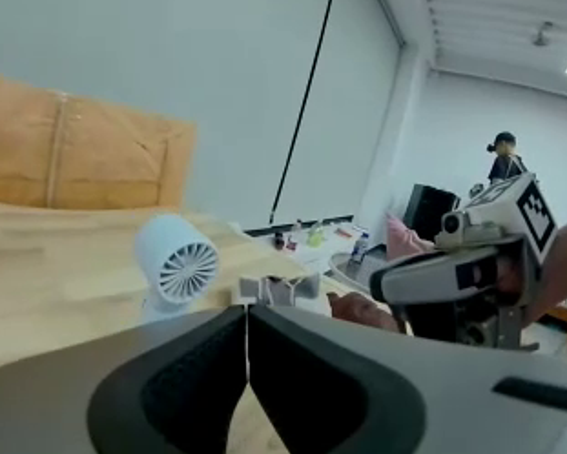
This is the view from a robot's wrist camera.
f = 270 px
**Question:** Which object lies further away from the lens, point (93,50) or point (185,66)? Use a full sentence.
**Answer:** Measured from the camera, the farther of point (93,50) and point (185,66) is point (185,66).

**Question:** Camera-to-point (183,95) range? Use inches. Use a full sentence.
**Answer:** The estimated depth of point (183,95) from the camera is 37 inches.

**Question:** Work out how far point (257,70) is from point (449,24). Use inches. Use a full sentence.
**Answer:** The vector from point (257,70) to point (449,24) has a length of 111 inches.

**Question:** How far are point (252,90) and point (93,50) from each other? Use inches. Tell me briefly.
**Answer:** Straight-line distance, point (252,90) to point (93,50): 30 inches.

